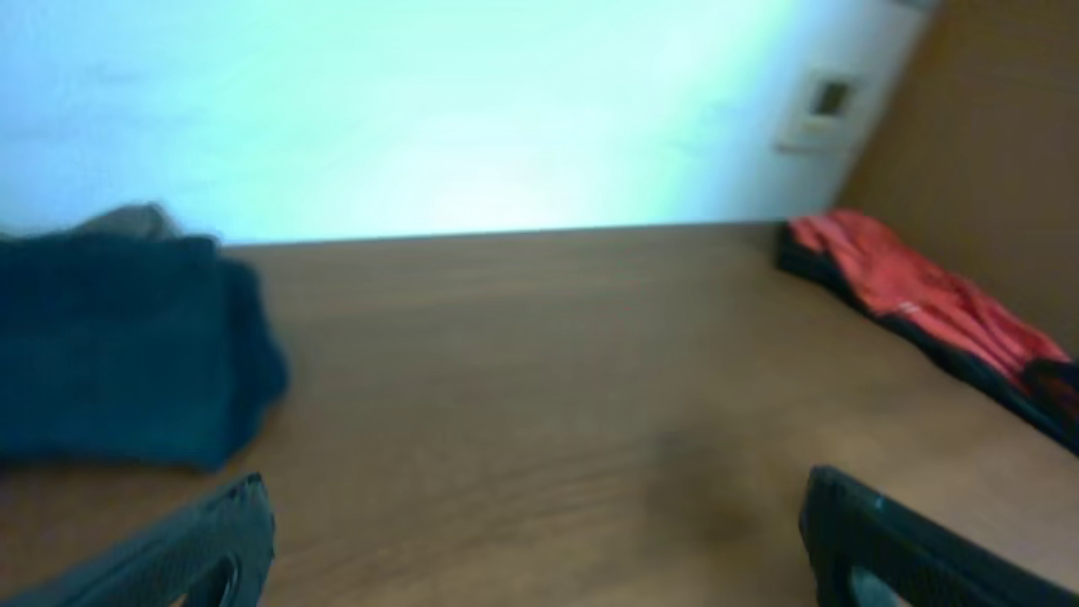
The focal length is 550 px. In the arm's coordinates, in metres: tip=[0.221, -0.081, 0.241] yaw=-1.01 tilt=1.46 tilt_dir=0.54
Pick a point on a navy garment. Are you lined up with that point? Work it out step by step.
Navy garment: pixel (144, 378)
Going straight down, the gripper lands: below the image
Error right in the image ≈ -0.221 m
Error up in the image ≈ 0.205 m
Image right, in the arm's axes = (cos(yaw), sin(yaw)) = (cos(-1.01), sin(-1.01)) = (0.532, -0.847)
Image up, in the arm's axes = (-sin(yaw), cos(yaw)) = (0.847, 0.532)
Move = error right · image right + error up · image up = -0.221 · (0.532, -0.847) + 0.205 · (0.847, 0.532) = (0.056, 0.296) m
New position = tip + move = (0.221, -0.081) + (0.056, 0.296) = (0.277, 0.215) m
Distance to move = √(0.056² + 0.296²) = 0.301 m
Lined up (within 0.02 m)? 0.301 ≥ 0.02, so no
